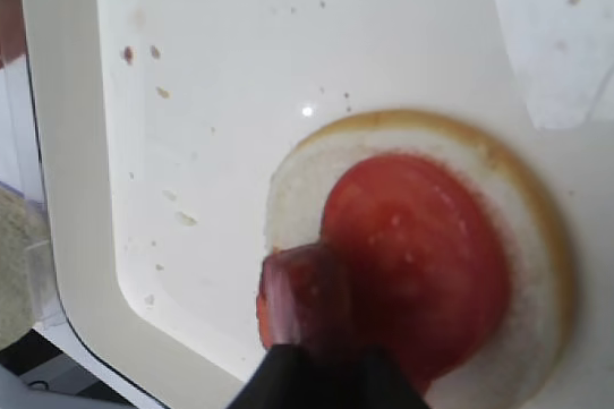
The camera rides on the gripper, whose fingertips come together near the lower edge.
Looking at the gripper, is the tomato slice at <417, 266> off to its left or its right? Right.
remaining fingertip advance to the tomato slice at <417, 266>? 2.3 centimetres.
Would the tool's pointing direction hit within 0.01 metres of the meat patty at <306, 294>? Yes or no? No.
